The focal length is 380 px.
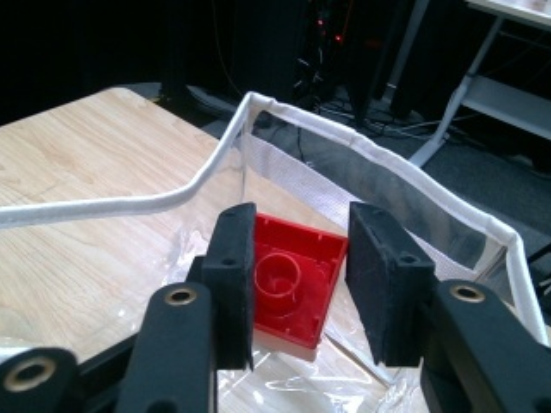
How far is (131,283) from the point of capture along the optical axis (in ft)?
1.219

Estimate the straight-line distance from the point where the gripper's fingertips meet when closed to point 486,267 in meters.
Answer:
0.147

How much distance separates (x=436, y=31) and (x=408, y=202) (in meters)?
1.836

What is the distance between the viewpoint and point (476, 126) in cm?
195.0

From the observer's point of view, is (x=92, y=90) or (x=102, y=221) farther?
(x=92, y=90)

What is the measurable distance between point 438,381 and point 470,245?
16.0cm

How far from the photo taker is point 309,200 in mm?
283

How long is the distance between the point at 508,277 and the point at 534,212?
5.766ft

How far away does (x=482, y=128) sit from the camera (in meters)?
1.938

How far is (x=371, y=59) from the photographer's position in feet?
6.096

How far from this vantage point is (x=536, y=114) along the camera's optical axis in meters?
1.596

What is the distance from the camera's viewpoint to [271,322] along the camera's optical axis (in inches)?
3.74

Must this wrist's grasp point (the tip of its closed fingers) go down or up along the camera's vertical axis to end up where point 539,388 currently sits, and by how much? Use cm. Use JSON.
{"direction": "down", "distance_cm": 1.7}

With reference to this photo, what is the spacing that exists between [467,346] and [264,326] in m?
0.051

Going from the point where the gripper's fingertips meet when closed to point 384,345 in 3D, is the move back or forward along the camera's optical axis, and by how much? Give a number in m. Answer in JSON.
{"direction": "back", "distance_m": 0.034}

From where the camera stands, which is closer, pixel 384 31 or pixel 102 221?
pixel 102 221

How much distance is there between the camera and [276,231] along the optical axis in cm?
10.5

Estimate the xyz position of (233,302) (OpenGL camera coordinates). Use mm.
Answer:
(-8, -19, -72)

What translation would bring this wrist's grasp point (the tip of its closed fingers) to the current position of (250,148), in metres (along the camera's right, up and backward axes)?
(-0.026, 0.048, -0.159)

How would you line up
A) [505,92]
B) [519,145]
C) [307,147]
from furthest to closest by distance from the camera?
[519,145], [505,92], [307,147]

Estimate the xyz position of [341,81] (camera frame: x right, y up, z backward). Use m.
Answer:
(0.358, 0.676, -2.029)

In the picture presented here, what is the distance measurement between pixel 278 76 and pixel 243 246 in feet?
5.229

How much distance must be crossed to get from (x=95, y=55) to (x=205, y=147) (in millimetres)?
1152

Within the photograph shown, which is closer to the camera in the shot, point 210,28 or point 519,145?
point 210,28

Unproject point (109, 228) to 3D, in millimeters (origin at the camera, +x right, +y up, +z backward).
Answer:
(-187, -24, -417)

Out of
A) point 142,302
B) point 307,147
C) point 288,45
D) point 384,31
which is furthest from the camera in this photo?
point 384,31

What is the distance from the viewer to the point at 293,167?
0.274 metres
